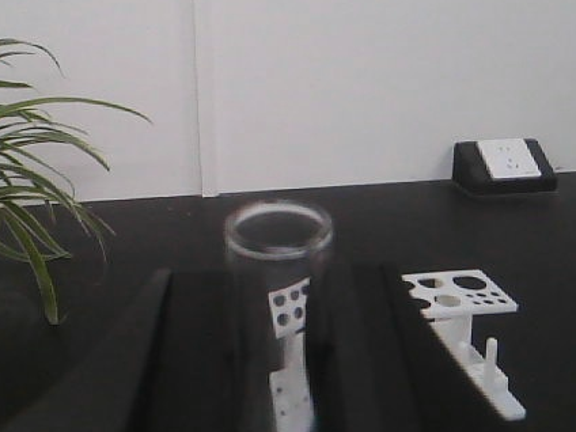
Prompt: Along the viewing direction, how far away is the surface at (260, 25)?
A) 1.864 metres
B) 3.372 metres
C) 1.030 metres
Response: C

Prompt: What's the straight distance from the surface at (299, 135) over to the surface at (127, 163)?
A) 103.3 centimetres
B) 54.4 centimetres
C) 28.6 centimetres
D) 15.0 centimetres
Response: C

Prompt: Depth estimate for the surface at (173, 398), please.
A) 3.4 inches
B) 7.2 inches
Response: A

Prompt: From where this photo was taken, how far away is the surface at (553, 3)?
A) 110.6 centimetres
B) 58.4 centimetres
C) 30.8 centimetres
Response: A

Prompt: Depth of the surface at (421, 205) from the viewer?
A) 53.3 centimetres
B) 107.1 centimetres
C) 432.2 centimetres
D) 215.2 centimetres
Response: B

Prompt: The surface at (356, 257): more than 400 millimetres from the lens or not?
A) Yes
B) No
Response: A

